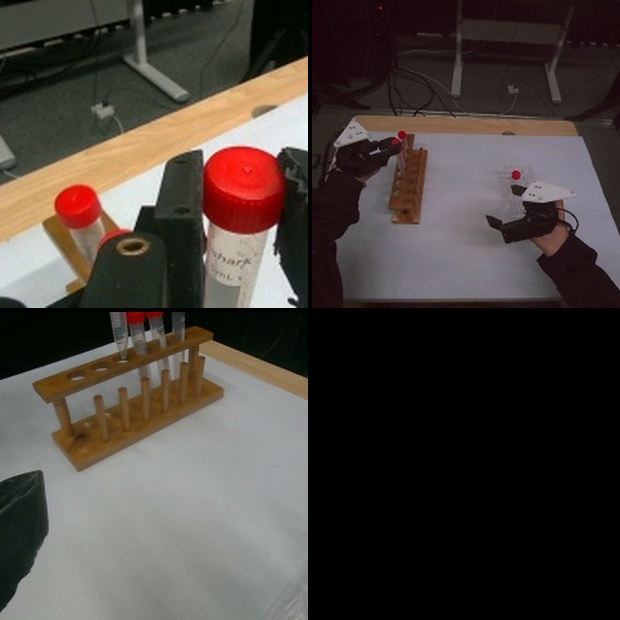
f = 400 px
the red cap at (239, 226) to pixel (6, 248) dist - 30.4 centimeters
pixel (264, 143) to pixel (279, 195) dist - 37.1 centimeters
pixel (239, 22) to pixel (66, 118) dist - 128.8 centimeters
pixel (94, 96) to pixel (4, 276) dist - 150.4 centimeters
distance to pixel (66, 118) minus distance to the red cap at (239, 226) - 157.0 centimeters
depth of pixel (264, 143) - 44.4 centimeters
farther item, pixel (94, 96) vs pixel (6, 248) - pixel (94, 96)
